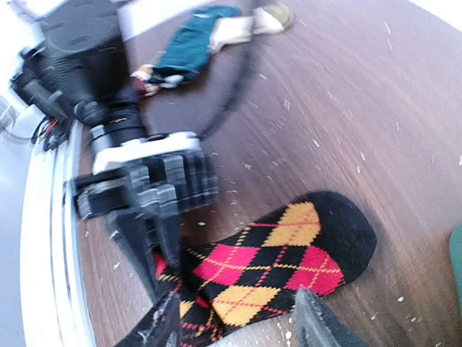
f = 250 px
Prompt: How far is it, along the gripper's heading, from the fingertips to the beige cuff seen at x=229, y=31? (Unit: centimetres) Round it.
Response: About 36 cm along the axis.

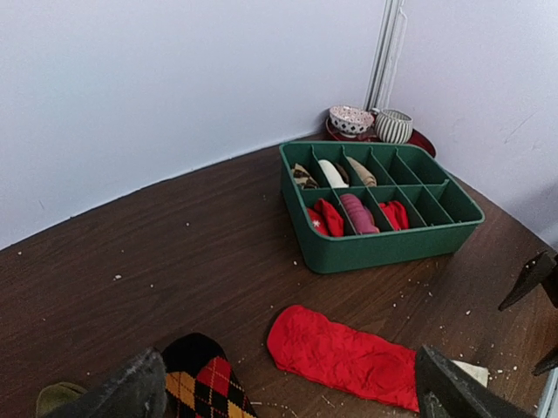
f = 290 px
Prompt: How far is it, along the gripper's heading, from the fingertips to the red sock seen at x=344, y=355? (Unit: centimetres) Round it.
Response: About 14 cm along the axis.

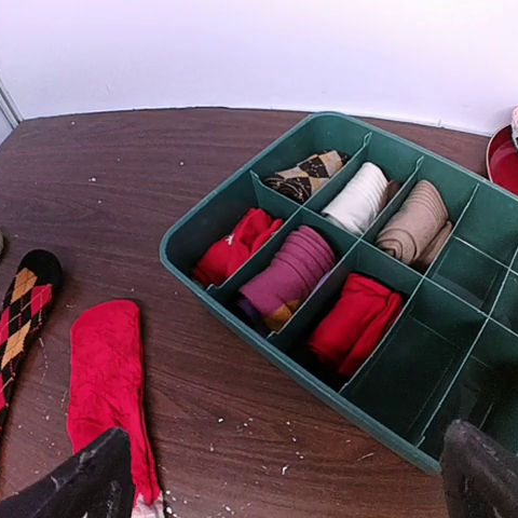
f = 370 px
Prompt: How far is it, along the gripper's heading, from the fingertips to the green tray seen at x=192, y=254? (Unit: centimetres) Round it.
Response: About 22 cm along the axis.

